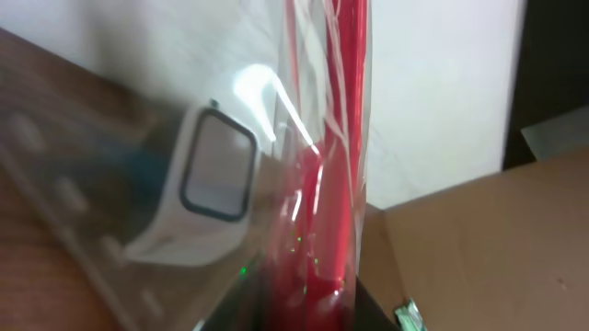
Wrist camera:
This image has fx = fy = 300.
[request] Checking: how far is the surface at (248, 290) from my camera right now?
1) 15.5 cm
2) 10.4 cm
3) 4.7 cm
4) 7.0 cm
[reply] 4
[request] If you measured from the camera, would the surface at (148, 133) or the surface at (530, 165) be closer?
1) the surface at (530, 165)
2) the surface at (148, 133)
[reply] 2
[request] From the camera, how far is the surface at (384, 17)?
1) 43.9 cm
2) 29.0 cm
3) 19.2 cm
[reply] 2
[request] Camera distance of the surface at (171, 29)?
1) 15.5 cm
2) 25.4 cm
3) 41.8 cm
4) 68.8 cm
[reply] 2
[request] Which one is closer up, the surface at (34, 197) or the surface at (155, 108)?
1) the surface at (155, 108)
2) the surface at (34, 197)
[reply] 2
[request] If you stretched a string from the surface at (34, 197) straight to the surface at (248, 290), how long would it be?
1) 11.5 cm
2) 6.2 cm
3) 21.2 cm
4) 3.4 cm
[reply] 3
